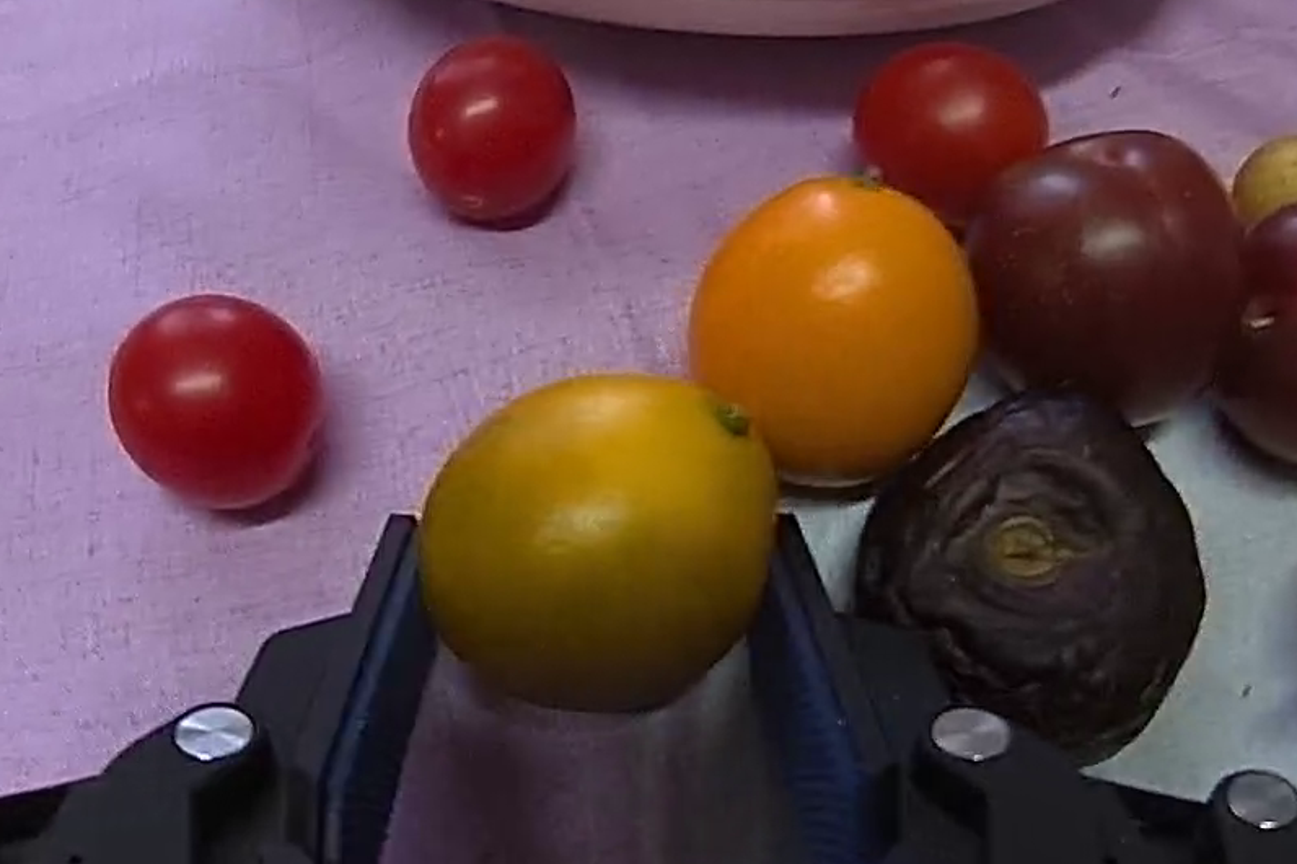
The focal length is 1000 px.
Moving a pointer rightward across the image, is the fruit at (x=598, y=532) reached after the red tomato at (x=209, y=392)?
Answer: yes
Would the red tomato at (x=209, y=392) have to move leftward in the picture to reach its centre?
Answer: no
